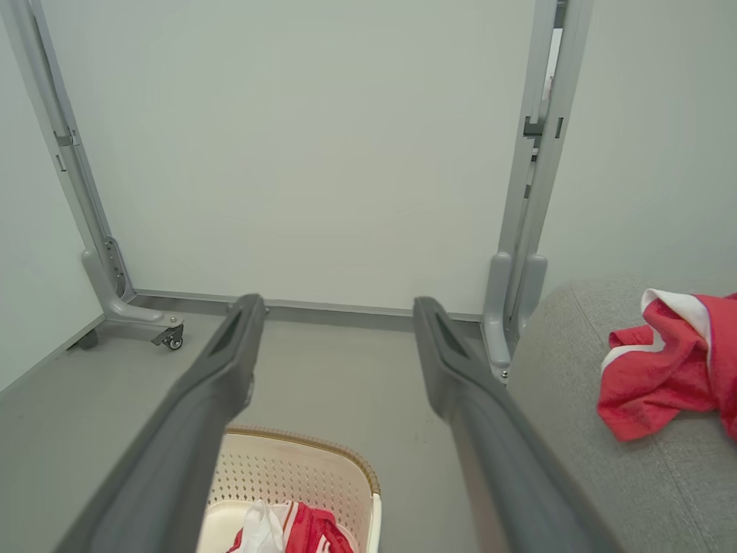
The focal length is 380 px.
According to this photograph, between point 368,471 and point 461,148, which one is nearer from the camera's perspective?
point 368,471

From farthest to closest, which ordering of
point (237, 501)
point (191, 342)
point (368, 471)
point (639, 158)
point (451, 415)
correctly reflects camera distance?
point (191, 342) > point (639, 158) > point (237, 501) > point (368, 471) > point (451, 415)

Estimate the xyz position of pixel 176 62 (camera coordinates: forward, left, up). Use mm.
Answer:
(703, 380, 428)

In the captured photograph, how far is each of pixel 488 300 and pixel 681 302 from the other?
1.763 ft

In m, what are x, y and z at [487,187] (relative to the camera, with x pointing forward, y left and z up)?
(0.757, -0.228, 0.171)

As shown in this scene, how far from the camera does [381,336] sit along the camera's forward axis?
36.64 inches

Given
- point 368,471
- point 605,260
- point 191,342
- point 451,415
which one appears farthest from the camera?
point 191,342

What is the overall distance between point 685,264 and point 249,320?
3.045 feet

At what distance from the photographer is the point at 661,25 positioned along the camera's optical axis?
1.998 feet

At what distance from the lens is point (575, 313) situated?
465 mm

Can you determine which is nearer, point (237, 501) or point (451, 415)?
point (451, 415)

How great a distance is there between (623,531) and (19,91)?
3.436 feet

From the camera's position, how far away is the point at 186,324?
3.206ft

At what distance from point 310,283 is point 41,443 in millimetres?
628

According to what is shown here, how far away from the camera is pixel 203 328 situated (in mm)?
956

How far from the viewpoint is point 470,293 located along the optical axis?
34.06 inches

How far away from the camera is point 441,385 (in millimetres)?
88

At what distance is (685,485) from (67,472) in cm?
83.2

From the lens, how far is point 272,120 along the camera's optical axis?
73.9cm

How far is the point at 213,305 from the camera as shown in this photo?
1008 mm

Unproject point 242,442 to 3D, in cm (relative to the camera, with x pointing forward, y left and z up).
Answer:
(50.6, 17.5, -23.2)

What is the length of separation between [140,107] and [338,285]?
1.921ft
